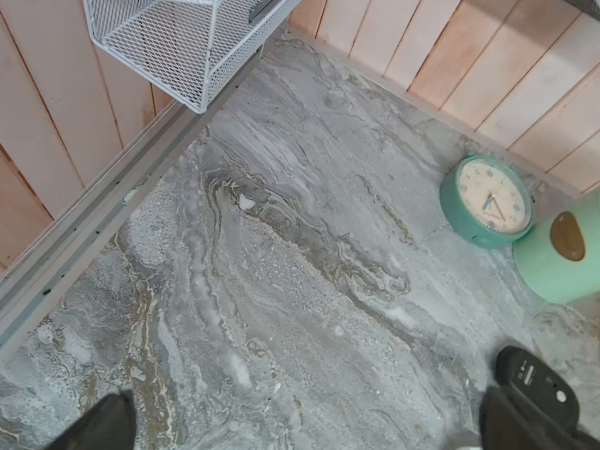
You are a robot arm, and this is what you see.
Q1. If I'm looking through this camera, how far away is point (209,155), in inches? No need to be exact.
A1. The depth is 18 inches.

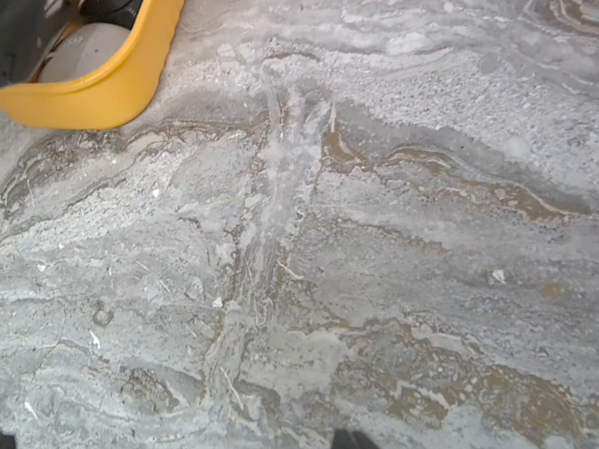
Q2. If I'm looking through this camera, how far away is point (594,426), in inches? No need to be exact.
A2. The depth is 9 inches.

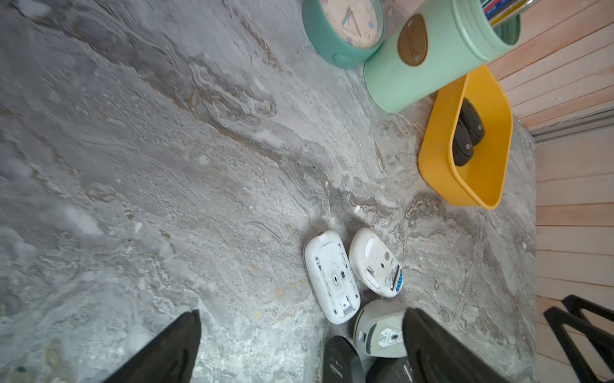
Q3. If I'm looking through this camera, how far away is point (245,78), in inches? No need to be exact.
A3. The depth is 10 inches.

